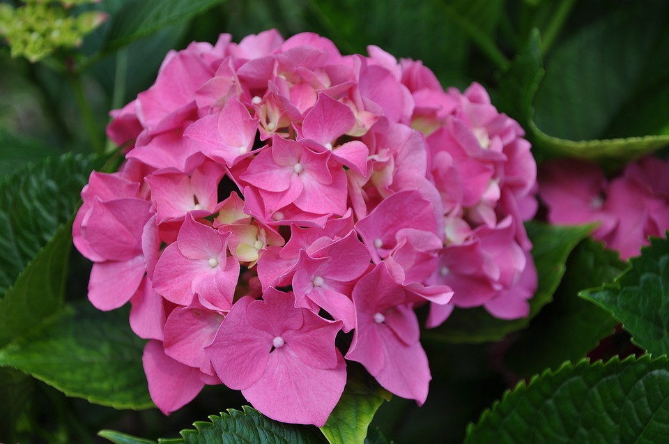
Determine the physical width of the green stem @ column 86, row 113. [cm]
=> 0.5
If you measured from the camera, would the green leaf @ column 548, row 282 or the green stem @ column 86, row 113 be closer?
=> green leaf
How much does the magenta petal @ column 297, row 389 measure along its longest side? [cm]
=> 3.1
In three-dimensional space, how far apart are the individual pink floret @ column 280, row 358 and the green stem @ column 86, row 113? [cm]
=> 18.9
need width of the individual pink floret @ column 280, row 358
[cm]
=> 4.4
